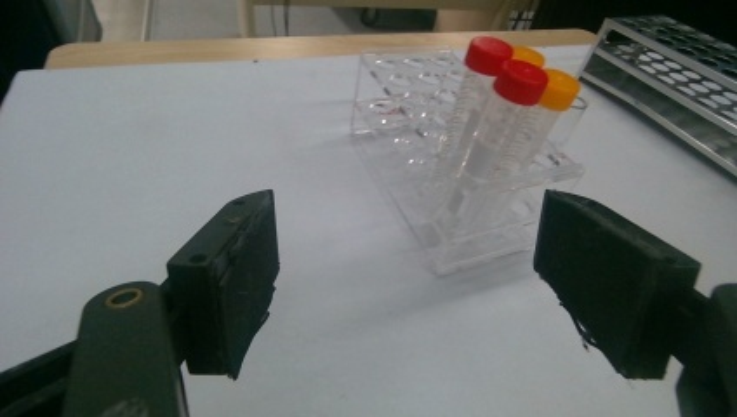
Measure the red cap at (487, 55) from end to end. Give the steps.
Actual size ≈ 1.7 cm
Opposite edges: (468, 49), (502, 60)
Size in pixels = √((502 − 468)² + (60 − 49)²) = 36 px
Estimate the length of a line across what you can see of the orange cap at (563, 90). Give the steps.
Actual size ≈ 1.3 cm
Opposite edges: (547, 88), (576, 93)
Size in pixels = √((576 − 547)² + (93 − 88)²) = 29 px
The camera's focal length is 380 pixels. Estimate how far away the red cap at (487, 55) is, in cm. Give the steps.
Distance = focal length × actual size / size in pixels = 380 × 1.7 / 36 = 17.9 cm
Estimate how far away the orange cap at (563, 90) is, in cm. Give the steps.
Distance = focal length × actual size / size in pixels = 380 × 1.3 / 29 = 17.0 cm
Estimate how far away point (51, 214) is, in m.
0.23
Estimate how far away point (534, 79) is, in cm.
16.9
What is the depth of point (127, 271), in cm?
20.9
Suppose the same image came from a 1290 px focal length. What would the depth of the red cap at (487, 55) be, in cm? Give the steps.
Distance = focal length × actual size / size in pixels = 1290 × 1.7 / 36 = 60.9 cm
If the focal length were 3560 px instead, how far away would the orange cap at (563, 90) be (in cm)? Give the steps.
Distance = focal length × actual size / size in pixels = 3560 × 1.3 / 29 = 159.6 cm
